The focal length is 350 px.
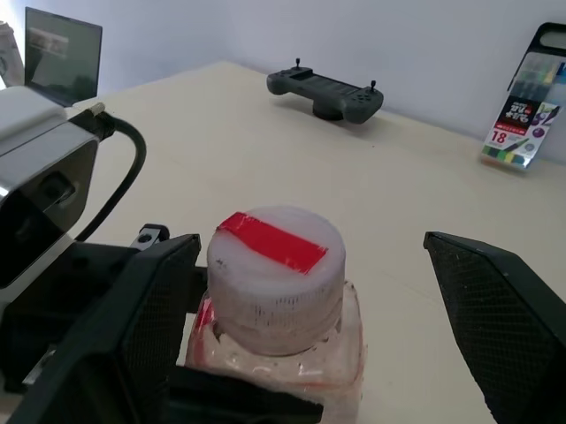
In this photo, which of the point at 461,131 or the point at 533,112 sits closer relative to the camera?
the point at 533,112

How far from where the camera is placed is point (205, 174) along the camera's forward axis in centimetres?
45.7

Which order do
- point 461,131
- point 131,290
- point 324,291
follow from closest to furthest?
point 131,290 → point 324,291 → point 461,131

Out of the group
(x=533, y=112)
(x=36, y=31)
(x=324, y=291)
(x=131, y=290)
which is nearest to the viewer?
(x=131, y=290)

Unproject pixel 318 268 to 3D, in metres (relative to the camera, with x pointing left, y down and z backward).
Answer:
(-0.011, 0.015, -0.094)

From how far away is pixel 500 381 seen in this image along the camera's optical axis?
0.070m

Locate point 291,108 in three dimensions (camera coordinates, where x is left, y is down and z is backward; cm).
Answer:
(-2.5, -19.6, -65.3)

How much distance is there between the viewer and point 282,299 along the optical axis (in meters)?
0.090

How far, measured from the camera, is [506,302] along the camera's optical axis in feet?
0.223

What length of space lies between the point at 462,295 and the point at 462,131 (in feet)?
2.007

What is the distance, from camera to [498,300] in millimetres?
70

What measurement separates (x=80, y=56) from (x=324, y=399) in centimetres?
106.8

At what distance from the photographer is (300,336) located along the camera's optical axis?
10.0 centimetres

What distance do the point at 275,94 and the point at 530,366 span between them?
2.043ft

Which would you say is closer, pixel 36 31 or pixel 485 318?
pixel 485 318

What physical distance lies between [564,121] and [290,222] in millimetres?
599

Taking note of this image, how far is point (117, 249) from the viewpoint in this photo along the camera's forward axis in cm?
14.1

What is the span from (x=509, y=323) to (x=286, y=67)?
77.7 cm

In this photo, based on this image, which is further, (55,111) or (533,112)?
(533,112)

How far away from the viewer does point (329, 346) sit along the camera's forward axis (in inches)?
4.28

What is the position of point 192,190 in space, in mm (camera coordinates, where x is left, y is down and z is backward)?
(104, -27, -425)

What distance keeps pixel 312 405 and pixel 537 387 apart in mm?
70

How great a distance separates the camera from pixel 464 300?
0.083 m
